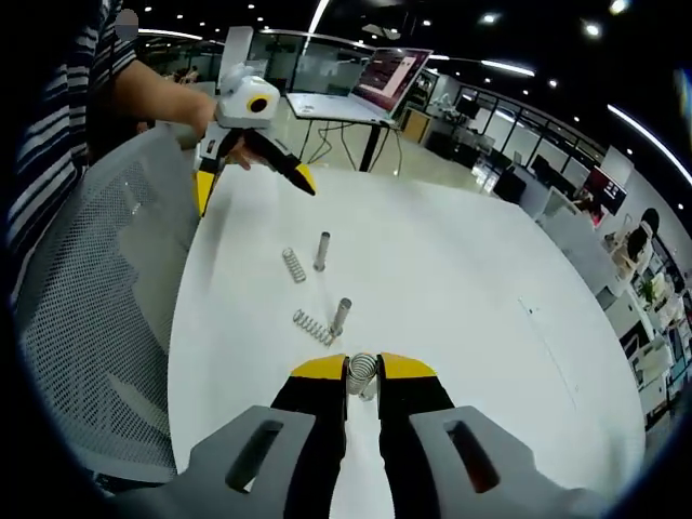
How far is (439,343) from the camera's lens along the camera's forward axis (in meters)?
0.272

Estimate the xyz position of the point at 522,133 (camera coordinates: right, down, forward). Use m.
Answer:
(3.992, -2.945, 3.756)

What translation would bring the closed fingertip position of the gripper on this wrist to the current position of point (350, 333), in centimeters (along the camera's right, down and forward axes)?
(-0.9, 2.6, 12.9)

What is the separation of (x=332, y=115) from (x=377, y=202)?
0.249 metres

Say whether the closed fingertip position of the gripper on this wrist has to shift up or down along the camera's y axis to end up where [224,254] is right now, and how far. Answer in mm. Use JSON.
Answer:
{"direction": "up", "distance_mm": 66}

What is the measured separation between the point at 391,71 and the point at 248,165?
542 mm

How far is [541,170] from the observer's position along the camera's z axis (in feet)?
10.626

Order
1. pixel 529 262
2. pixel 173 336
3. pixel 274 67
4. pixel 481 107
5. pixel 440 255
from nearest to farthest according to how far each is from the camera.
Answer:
1. pixel 173 336
2. pixel 440 255
3. pixel 529 262
4. pixel 274 67
5. pixel 481 107

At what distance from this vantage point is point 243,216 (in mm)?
354

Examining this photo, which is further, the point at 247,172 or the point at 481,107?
the point at 481,107

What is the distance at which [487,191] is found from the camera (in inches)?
149.53

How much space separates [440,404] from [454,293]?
12.55 inches

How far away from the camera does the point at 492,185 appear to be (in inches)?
162.92

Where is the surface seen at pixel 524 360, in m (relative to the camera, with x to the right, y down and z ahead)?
(0.283, 0.172, 0.275)

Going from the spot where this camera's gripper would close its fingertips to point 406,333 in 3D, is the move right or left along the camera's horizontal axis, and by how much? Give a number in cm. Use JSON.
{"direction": "right", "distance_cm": 6.0}

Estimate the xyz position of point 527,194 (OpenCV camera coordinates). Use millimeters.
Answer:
(3383, -1244, 3450)

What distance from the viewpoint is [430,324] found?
291 mm

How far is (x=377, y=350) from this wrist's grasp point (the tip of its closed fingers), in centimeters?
13.1

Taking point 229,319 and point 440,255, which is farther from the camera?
point 440,255

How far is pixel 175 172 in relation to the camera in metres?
0.276

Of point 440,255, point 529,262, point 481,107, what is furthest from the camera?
point 481,107

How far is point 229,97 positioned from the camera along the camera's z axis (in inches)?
7.51

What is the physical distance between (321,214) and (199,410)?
1.182ft

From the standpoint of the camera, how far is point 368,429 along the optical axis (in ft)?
0.579

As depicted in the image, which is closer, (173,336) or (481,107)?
(173,336)

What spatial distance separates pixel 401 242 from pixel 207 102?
0.402 metres

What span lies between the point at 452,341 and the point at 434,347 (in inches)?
1.37
